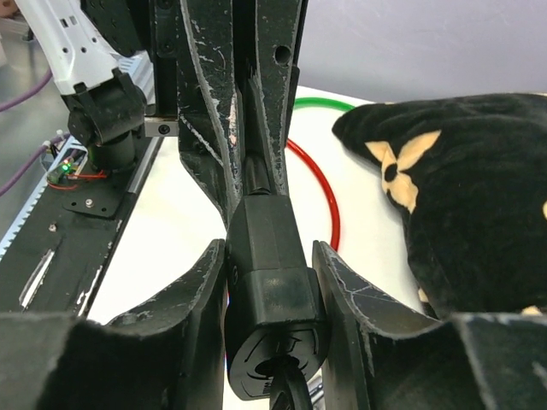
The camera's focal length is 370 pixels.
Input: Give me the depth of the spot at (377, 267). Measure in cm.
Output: The camera is 52.1 centimeters from the spot at (377, 267).
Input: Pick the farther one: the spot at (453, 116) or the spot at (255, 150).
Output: The spot at (453, 116) lies farther out.
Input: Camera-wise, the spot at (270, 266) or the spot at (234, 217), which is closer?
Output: The nearer one is the spot at (270, 266).
